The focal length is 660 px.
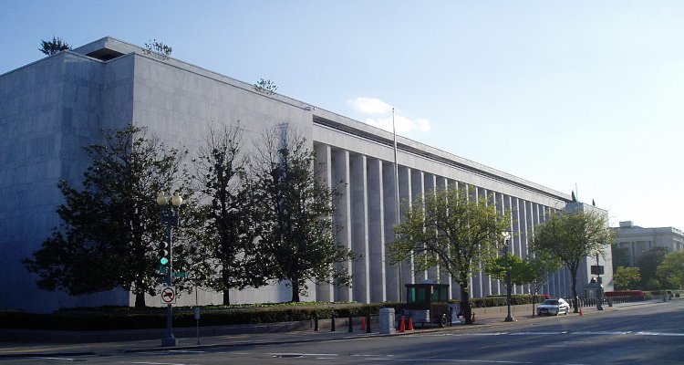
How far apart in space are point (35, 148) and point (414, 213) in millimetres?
26597

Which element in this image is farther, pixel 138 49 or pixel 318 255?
pixel 138 49

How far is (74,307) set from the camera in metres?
37.3

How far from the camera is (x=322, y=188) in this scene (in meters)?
45.1

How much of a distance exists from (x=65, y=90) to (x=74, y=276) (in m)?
14.4

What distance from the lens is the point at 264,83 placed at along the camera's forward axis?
60.6 metres

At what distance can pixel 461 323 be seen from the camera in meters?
44.2

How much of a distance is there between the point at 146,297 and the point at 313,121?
24.3 m

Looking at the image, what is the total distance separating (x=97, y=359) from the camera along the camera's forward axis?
22953 mm

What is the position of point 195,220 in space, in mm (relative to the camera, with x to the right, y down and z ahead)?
(-8436, 2181, 37781)

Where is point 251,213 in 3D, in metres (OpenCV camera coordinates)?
(-5.72, 1.93, 41.34)

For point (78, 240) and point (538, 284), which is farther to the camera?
point (538, 284)

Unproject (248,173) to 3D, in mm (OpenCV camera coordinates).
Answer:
(-6907, -640, 48438)

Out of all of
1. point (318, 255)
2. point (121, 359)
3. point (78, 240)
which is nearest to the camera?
point (121, 359)

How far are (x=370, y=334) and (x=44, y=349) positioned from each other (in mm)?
15527

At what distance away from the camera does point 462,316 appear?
5100 centimetres

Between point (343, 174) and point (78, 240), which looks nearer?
point (78, 240)

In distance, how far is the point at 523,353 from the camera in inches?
817

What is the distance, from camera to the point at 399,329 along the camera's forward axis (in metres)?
38.0

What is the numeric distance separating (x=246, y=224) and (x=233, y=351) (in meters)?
16.3

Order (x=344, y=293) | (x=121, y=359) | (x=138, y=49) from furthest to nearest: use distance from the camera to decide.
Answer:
(x=344, y=293), (x=138, y=49), (x=121, y=359)

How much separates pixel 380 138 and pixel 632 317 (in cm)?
3295

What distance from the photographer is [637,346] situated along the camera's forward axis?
22328 mm
